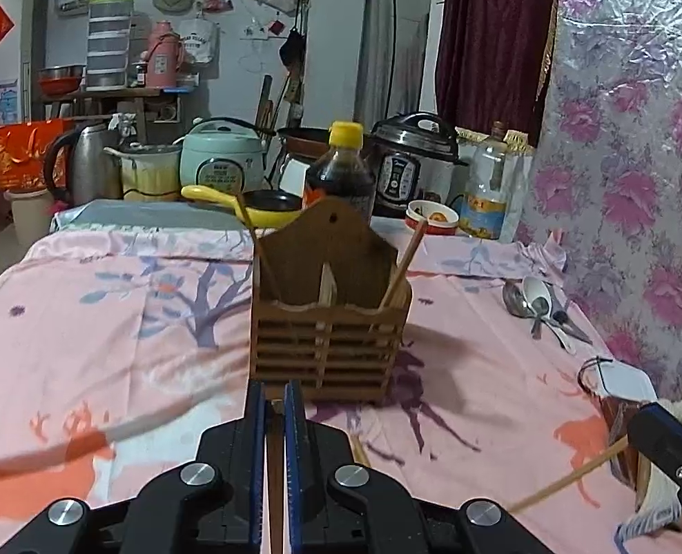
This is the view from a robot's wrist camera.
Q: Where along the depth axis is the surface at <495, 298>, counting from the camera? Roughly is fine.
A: 700 millimeters.
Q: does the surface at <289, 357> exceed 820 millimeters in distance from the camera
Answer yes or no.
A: No.
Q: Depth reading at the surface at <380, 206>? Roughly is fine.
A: 1098 millimeters.
